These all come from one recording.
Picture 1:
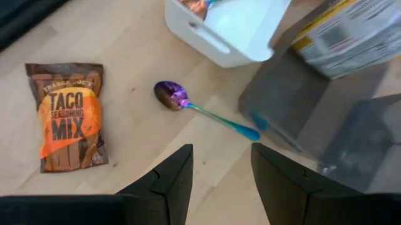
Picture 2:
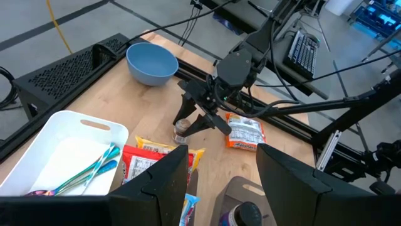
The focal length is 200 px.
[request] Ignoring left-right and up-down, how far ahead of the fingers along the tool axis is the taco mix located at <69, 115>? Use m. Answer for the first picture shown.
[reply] 0.109
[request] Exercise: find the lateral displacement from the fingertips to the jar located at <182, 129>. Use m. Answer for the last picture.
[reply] left 0.059
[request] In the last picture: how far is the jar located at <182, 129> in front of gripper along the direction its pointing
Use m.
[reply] 0.361
